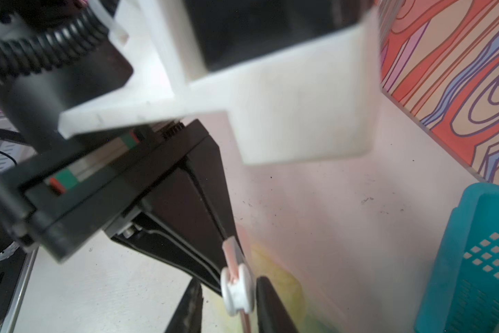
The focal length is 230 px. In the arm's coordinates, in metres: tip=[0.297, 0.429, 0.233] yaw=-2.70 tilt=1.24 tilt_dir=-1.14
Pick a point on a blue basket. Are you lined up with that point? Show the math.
Blue basket: at (487, 265)
Spot straight below the gripper: (229, 289)
Offset right in the picture ≈ 0.329 m
Offset up in the picture ≈ 0.085 m
Picture right, in the arm's axes = (cos(yaw), sin(yaw)) = (cos(-2.70), sin(-2.70)) = (-0.904, -0.427)
Picture up, in the arm's axes = (-sin(yaw), cos(yaw)) = (0.427, -0.904)
Move = offset right · picture right + offset up · picture up = 0.329 · (-0.904, -0.427) + 0.085 · (0.427, -0.904) = (-0.261, -0.217) m
Goal = tip + move = (0.297, 0.429) + (-0.261, -0.217) = (0.036, 0.212) m
Length of the move = √((-0.261)² + (-0.217)²) = 0.339 m
Lined up (within 0.02 m)? 0.339 ≥ 0.02, so no
